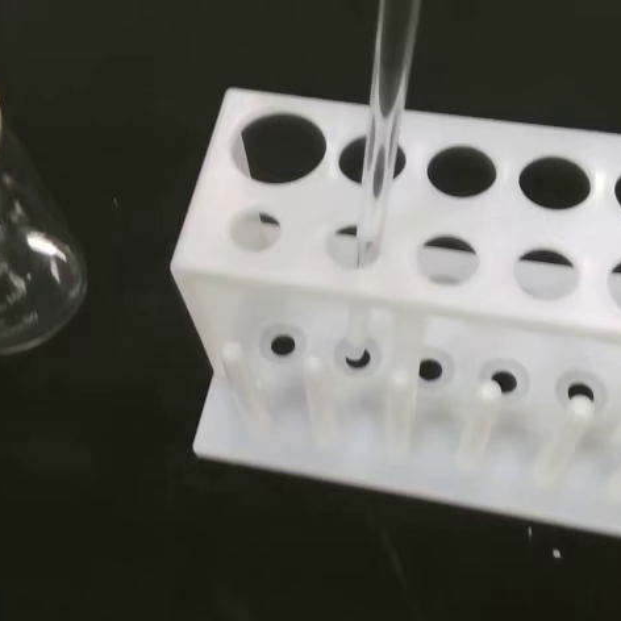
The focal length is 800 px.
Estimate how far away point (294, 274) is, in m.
0.235
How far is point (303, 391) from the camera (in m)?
0.308
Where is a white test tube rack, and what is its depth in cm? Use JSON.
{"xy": [563, 387], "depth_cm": 30.6}
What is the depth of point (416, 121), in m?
0.261
